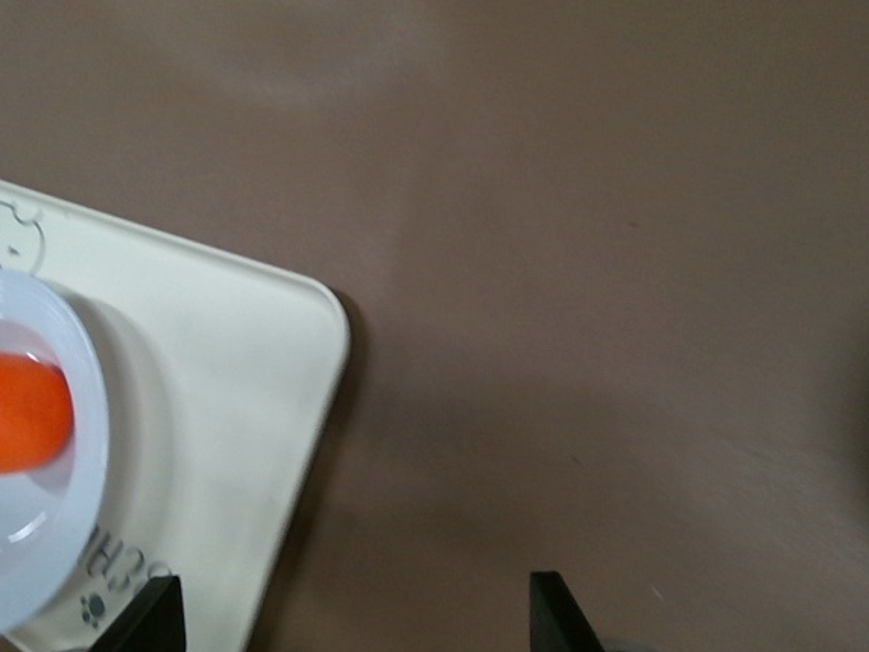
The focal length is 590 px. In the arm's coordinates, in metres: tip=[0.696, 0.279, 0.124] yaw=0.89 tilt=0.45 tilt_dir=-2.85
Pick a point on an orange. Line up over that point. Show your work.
Orange: pixel (0, 409)
Spot straight below the gripper: (467, 524)
Gap right in the image ~ -0.258 m
Gap up in the image ~ 0.060 m
Image right, in the arm's axes = (cos(yaw), sin(yaw)) = (cos(0.89), sin(0.89)) = (0.629, 0.777)
Image up, in the arm's axes = (-sin(yaw), cos(yaw)) = (-0.777, 0.629)
Move = gap right * image right + gap up * image up = -0.258 * (0.629, 0.777) + 0.060 * (-0.777, 0.629) = (-0.209, -0.163) m
Goal = tip + move = (0.696, 0.279) + (-0.209, -0.163) = (0.487, 0.116) m
Distance to move = sqrt((-0.209)**2 + (-0.163)**2) = 0.265 m
Already lined up (within 0.02 m)? 0.265 >= 0.02, so no
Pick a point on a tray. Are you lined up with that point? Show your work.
Tray: pixel (222, 348)
Spot straight below the gripper: (467, 524)
Gap right in the image ~ -0.140 m
Gap up in the image ~ 0.094 m
Image right, in the arm's axes = (cos(yaw), sin(yaw)) = (cos(0.89), sin(0.89)) = (0.629, 0.777)
Image up, in the arm's axes = (-sin(yaw), cos(yaw)) = (-0.777, 0.629)
Move = gap right * image right + gap up * image up = -0.140 * (0.629, 0.777) + 0.094 * (-0.777, 0.629) = (-0.161, -0.050) m
Goal = tip + move = (0.696, 0.279) + (-0.161, -0.050) = (0.535, 0.229) m
Distance to move = sqrt((-0.161)**2 + (-0.050)**2) = 0.169 m
Lined up (within 0.02 m)? 0.169 >= 0.02, so no
